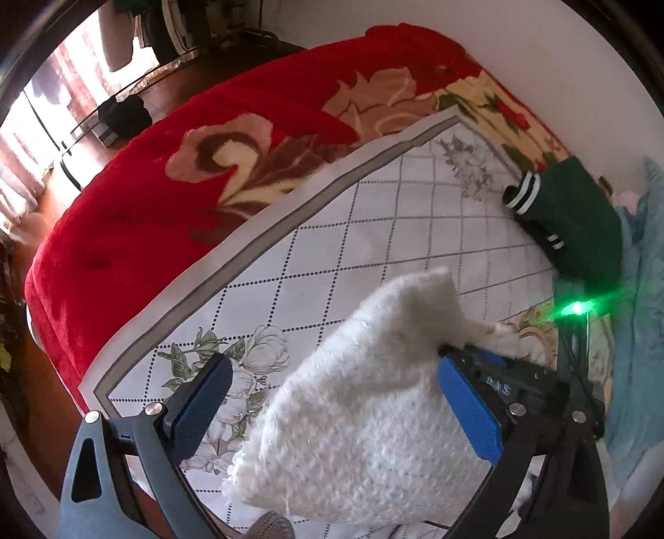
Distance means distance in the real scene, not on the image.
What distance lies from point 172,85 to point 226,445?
1604mm

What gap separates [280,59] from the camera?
0.328 metres

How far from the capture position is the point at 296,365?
256 mm

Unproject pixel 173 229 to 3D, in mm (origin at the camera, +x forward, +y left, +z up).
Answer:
(264, 202, 56)

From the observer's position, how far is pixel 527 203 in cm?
34.5

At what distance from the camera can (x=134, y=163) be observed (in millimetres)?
254

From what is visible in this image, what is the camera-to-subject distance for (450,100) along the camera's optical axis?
468 mm

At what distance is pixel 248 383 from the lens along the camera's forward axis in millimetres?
239

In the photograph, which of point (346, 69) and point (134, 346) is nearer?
point (134, 346)

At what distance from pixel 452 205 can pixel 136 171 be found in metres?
0.474

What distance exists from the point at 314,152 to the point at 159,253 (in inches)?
9.63

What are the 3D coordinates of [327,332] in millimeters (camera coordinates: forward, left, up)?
(272, 10, -63)

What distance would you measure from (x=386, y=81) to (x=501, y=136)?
335mm

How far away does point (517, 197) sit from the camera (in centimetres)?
35.3

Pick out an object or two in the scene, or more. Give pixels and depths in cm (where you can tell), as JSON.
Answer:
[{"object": "quilted sheet", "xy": [374, 232], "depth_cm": 31.2}, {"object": "red blanket", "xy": [137, 216], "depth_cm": 25.2}, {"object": "white fleece garment", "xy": [365, 398]}]

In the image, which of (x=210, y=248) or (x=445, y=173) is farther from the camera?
(x=445, y=173)

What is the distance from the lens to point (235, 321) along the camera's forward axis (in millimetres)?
254
